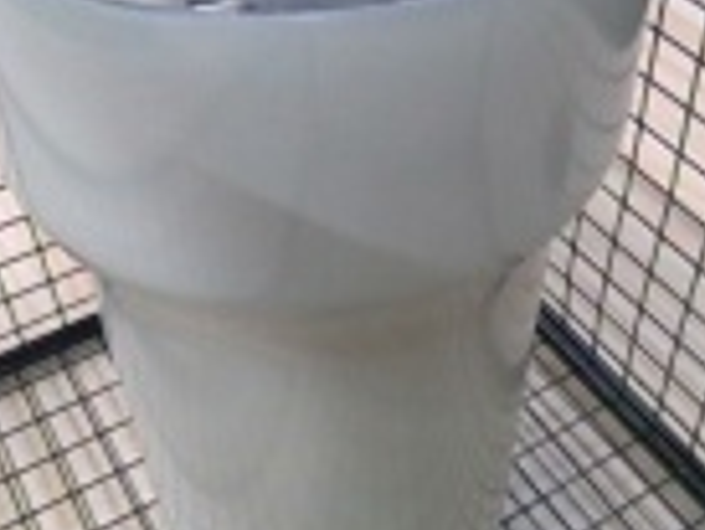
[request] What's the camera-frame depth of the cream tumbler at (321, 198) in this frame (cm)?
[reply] approximately 12.2 centimeters
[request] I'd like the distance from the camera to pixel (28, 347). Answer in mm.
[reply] approximately 320 millimeters
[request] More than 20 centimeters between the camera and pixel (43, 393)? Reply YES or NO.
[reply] YES
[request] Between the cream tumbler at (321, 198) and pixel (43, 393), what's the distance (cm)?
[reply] approximately 21.5 centimeters
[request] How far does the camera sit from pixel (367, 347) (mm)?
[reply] approximately 153 millimeters
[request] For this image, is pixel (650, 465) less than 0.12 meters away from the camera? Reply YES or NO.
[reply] NO
